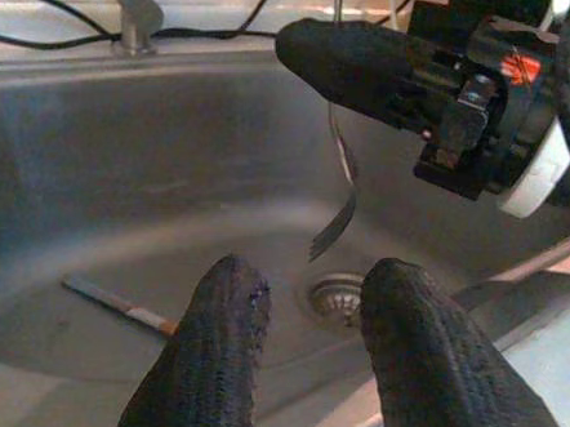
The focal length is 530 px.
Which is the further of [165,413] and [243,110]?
[243,110]

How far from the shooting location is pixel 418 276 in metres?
0.090

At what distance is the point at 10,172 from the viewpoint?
0.407 meters

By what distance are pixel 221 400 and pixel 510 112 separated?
142 mm

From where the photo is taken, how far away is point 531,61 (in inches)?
6.46

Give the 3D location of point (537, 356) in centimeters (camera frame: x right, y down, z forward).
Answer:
(8.5, 4.8, 17.3)

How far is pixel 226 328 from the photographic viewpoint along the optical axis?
0.078 m

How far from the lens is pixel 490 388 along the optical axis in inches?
2.57

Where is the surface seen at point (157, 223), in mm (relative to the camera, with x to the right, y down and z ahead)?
(-129, 11, 522)

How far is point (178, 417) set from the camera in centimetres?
6.1

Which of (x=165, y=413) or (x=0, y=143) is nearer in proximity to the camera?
(x=165, y=413)

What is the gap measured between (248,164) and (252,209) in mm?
53

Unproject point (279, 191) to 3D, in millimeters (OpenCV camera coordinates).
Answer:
(-7, -24, 597)

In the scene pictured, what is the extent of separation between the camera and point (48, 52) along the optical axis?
462 millimetres

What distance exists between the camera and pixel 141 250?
50.3 centimetres

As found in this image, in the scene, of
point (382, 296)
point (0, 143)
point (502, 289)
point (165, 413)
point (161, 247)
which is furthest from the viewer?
point (161, 247)

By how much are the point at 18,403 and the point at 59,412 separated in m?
0.012

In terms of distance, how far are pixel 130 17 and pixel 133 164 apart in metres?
0.127

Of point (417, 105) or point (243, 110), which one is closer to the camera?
point (417, 105)

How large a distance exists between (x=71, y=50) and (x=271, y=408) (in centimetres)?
43.5

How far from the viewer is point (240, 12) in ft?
1.959

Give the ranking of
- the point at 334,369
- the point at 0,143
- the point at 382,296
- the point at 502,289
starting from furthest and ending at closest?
the point at 0,143, the point at 502,289, the point at 334,369, the point at 382,296
